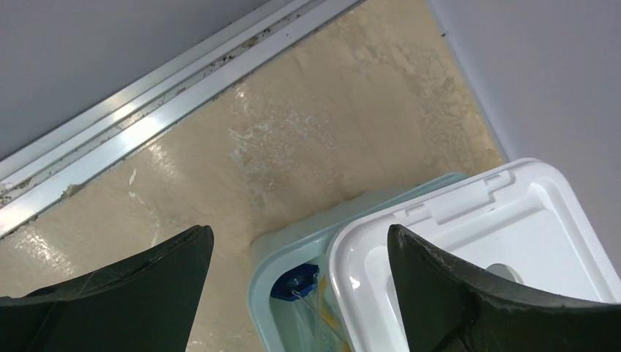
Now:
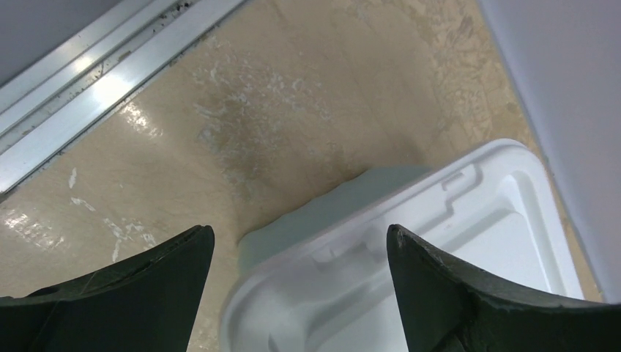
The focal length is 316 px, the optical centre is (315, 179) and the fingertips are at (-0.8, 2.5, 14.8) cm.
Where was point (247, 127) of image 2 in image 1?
[268, 150]
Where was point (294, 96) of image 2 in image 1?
[306, 129]
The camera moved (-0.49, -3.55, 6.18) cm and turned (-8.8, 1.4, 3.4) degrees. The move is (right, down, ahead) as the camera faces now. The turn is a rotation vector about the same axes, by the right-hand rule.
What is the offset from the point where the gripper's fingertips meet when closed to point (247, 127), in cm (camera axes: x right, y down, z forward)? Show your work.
Match in image 1: (268, 150)
Lens distortion: small
Corrected for the turn = (268, 150) rotated by (8.8, -1.4, -3.4) degrees = (256, 103)
Disparity in y = 103 − 127 = -24 px
Pixels from centre = 103 − 179 = -76 px
Depth = (focal length × move down − pixels from centre × move ahead) ÷ disparity = (316 × (-3.55) − (-76) × 6.18) ÷ (-24) = (-1121.8 − (-469.68)) ÷ (-24) = -652.12 ÷ (-24) = 27.2 cm
Right of the camera = (x − centre x) × depth ÷ focal length = (247 − 315) × 27.2 ÷ 316 = -5.9 cm
Down from the camera = (y − centre y) × depth ÷ focal length = (127 − 179) × 27.2 ÷ 316 = -4.5 cm
Offset = (right, down, depth) − fingertips = (-5.9, -4.5, 27.2) − (-0.8, 2.5, 14.8) = (-5.1, -7.0, 12.4) cm
If I closed now, would that point be between the fingertips? no
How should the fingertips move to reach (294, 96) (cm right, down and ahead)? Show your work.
Match in image 1: (306, 129)
Lens distortion: small
Corrected for the turn = (306, 129) rotated by (8.8, -1.4, -3.4) degrees = (293, 78)
Disparity in y = 78 − 96 = -18 px
Pixels from centre = 78 − 179 = -101 px
Depth = (focal length × move down − pixels from centre × move ahead) ÷ disparity = (316 × (-3.55) − (-101) × 6.18) ÷ (-18) = (-1121.8 − (-624.18)) ÷ (-18) = -497.62 ÷ (-18) = 27.6 cm
Right of the camera = (x − centre x) × depth ÷ focal length = (294 − 315) × 27.6 ÷ 316 = -1.8 cm
Down from the camera = (y − centre y) × depth ÷ focal length = (96 − 179) × 27.6 ÷ 316 = -7.2 cm
Offset = (right, down, depth) − fingertips = (-1.8, -7.2, 27.6) − (-0.8, 2.5, 14.8) = (-1.0, -9.7, 12.8) cm
If I closed now, would that point be between the fingertips? no
